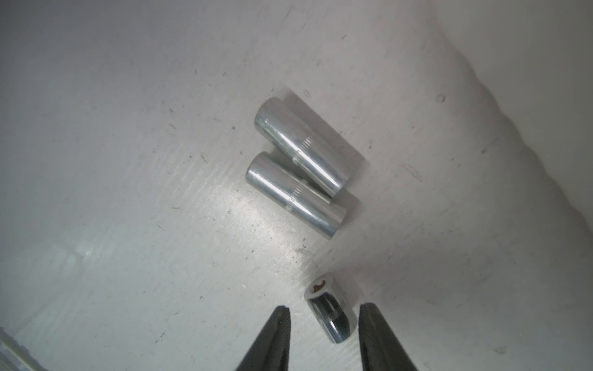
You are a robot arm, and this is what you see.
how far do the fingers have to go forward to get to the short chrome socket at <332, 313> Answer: About 0.6 cm
